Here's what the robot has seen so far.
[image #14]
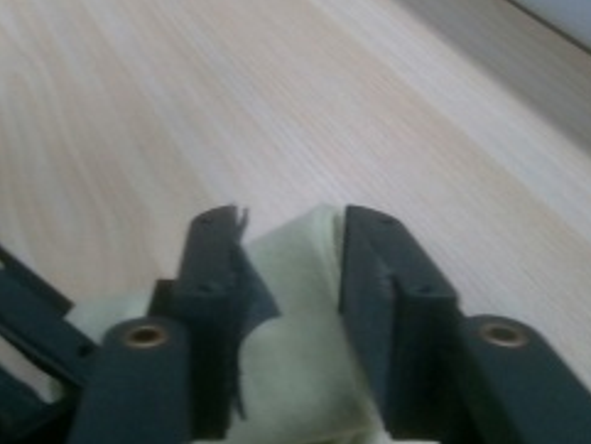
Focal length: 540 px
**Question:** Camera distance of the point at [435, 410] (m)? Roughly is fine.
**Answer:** 0.07 m

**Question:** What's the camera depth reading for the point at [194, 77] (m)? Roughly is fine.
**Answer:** 0.21 m

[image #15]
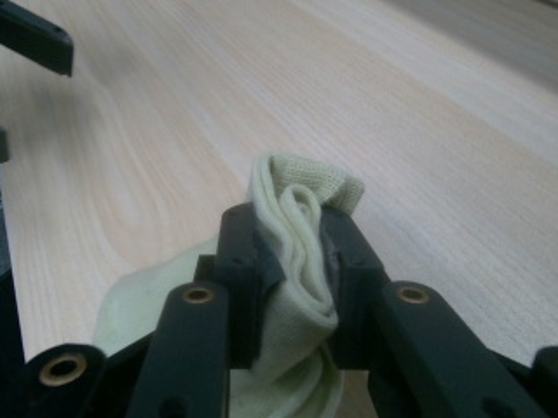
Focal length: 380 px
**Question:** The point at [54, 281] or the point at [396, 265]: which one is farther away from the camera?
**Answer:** the point at [54, 281]

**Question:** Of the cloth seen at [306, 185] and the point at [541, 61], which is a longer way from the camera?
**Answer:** the point at [541, 61]

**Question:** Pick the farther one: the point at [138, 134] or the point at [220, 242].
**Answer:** the point at [138, 134]

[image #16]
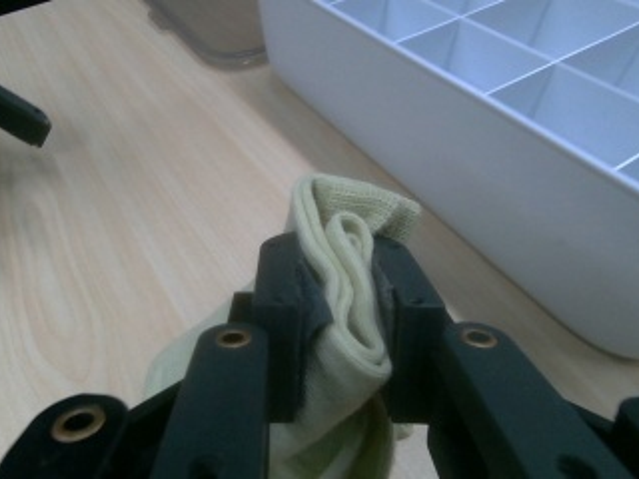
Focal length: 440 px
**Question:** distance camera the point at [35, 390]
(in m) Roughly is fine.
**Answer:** 0.18 m

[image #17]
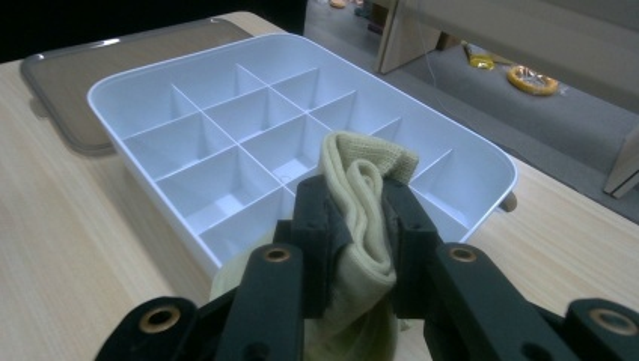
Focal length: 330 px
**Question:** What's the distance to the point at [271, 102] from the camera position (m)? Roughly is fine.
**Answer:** 0.35 m

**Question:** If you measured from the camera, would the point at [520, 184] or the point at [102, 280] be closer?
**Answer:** the point at [102, 280]

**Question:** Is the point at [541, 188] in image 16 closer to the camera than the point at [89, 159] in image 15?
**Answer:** yes

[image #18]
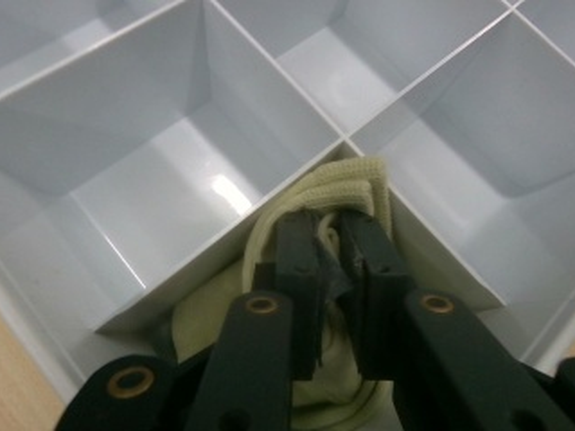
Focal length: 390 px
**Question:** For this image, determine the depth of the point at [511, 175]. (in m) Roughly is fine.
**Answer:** 0.16 m

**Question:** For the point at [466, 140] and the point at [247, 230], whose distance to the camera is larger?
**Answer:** the point at [466, 140]

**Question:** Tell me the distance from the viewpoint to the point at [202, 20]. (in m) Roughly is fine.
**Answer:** 0.12 m

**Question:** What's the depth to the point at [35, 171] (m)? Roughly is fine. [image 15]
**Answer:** 0.20 m

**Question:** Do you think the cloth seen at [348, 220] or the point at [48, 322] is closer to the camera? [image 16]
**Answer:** the cloth seen at [348, 220]

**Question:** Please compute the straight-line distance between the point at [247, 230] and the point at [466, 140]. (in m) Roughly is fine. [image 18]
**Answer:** 0.12 m

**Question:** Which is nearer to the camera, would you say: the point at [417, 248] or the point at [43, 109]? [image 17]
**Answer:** the point at [417, 248]

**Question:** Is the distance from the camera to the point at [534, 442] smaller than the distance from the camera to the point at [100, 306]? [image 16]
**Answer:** yes

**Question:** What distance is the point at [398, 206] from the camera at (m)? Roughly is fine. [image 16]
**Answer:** 0.11 m

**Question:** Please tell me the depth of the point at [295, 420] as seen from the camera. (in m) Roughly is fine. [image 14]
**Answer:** 0.09 m

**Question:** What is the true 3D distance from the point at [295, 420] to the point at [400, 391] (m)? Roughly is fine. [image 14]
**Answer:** 0.03 m

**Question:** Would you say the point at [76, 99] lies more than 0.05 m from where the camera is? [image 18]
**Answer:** yes

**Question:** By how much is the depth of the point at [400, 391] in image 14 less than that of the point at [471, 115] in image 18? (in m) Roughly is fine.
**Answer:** 0.09 m

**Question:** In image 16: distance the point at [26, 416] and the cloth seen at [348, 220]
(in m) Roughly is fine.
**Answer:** 0.16 m

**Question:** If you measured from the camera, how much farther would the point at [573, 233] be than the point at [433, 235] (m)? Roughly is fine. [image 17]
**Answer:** 0.26 m

